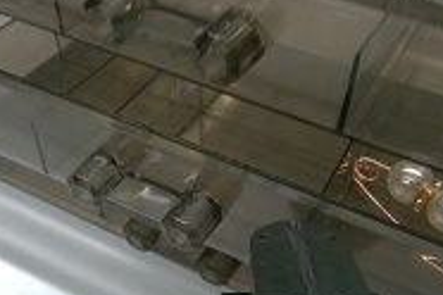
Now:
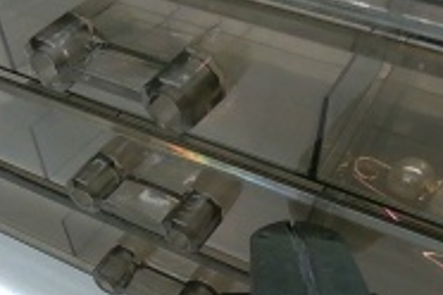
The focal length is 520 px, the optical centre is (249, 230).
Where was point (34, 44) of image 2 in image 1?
[91, 3]
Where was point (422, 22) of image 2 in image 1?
out of view
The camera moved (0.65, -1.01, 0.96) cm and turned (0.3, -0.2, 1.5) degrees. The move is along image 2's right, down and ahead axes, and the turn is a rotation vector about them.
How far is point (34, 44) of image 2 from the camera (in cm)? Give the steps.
In image 1: (91, 3)
Lens distortion: small
Without the rotation = (91, 3) rotated by (-0.3, 0.2, -1.5) degrees = (88, 11)
Parallax in x = 88 - 34 = 54 px
Pixels from centre = 88 - 249 = -161 px
Depth = (focal length * move right - pixels from centre * move ahead) / parallax = (520 * 0.65 - (-161) * 0.96) / 54 = (338 - (-154.56)) / 54 = 492.56 / 54 = 9.1 cm
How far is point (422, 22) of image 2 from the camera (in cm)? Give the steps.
In image 1: out of view, so can't triangulate
Estimated depth ~ 6.9 cm
